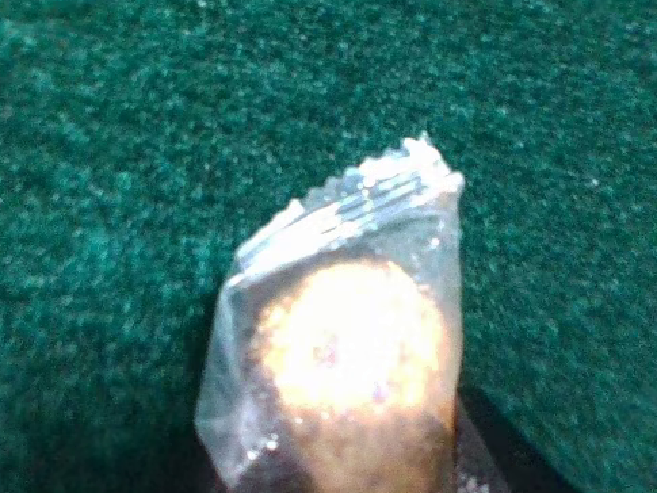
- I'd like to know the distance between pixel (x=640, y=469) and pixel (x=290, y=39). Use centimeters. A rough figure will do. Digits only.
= 10
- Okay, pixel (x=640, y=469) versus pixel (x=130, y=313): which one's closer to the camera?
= pixel (x=130, y=313)
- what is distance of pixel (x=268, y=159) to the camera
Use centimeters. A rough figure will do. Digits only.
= 13
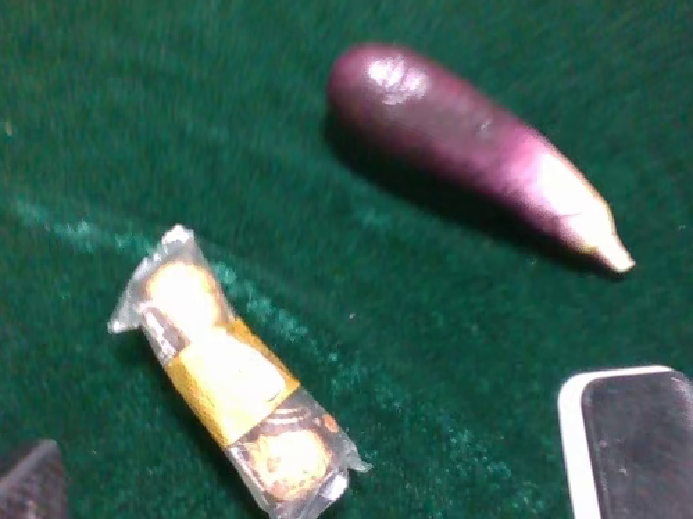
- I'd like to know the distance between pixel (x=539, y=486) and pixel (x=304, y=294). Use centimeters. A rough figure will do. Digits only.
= 14
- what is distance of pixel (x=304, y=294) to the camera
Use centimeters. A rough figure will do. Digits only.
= 40
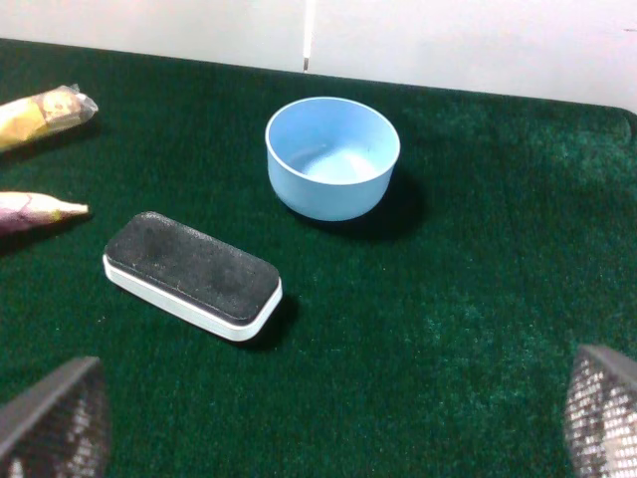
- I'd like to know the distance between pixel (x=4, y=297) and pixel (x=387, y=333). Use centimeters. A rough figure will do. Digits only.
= 28
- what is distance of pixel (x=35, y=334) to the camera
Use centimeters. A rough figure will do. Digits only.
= 42
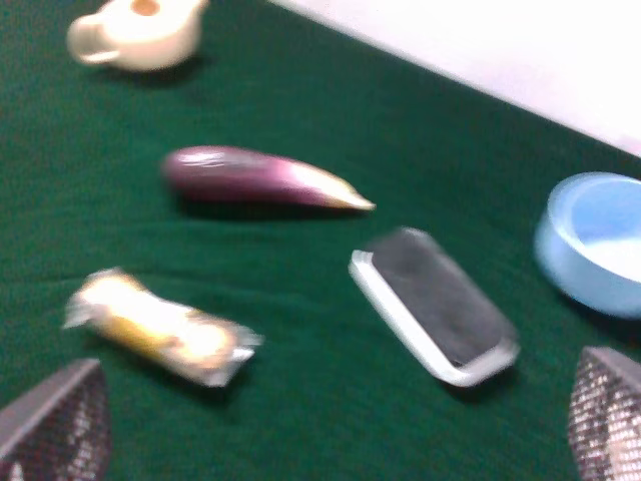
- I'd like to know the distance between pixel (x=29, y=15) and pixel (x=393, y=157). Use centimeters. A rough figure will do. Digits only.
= 46
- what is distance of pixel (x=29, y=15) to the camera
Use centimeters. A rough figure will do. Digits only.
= 71
